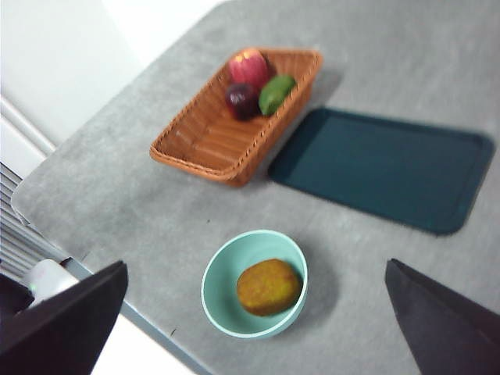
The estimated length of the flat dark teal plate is 10.5in.
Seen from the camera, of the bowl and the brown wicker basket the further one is the brown wicker basket.
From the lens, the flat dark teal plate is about 18.5in away.
